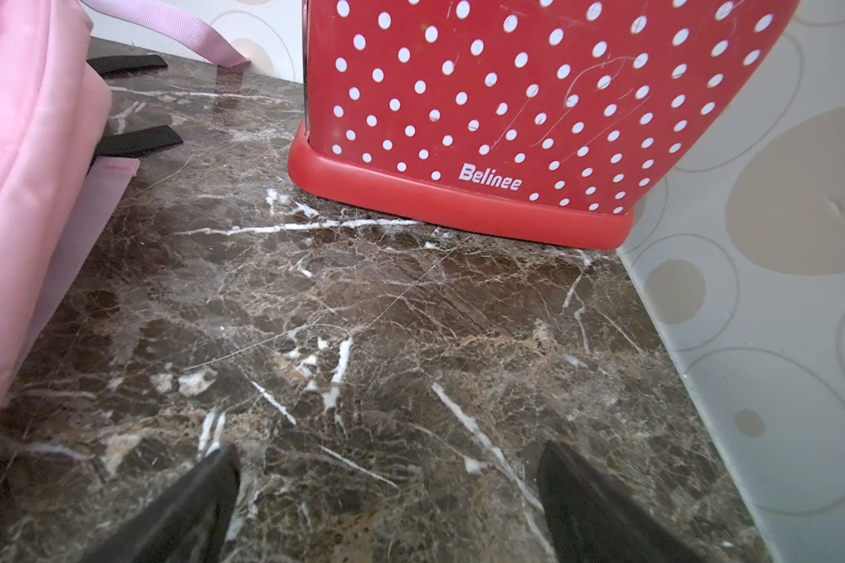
The left-right offset of the pink backpack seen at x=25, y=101 with respect to the end effector is 6.3 inches to the left.
The along-axis distance from the fingertips to the pink backpack works out to 3.7 inches.
